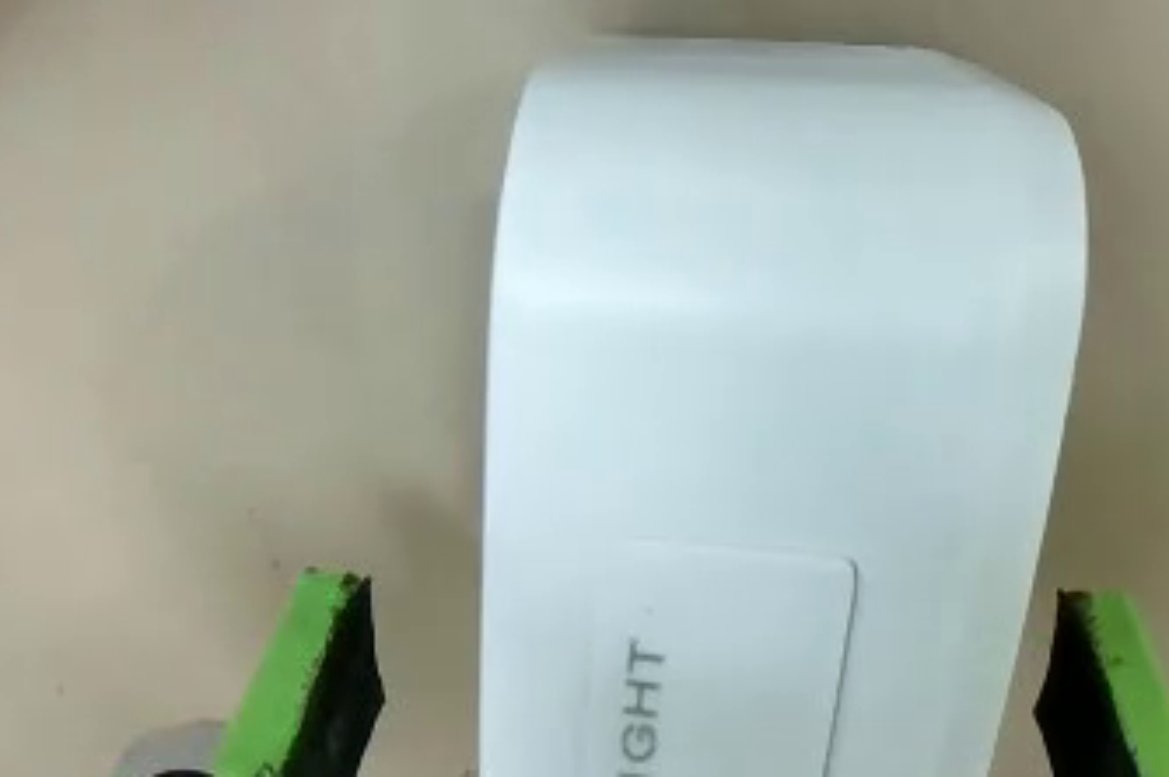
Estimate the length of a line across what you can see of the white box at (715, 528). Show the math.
Physical size ≈ 4.7 cm
Edge pixels: (485, 521), (1041, 540)
Size in the image = √((1041 − 485)² + (540 − 521)²) = 556 px
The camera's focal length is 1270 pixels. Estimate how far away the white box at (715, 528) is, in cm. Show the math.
Distance from the camera = focal length × physical size / size in the image = 1270 × 4.7 / 556 = 10.7 cm
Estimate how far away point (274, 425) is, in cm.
17.9
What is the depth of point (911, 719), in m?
0.10
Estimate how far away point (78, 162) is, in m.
0.17
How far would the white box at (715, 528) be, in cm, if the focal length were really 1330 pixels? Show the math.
Distance from the camera = focal length × physical size / size in the image = 1330 × 4.7 / 556 = 11.2 cm
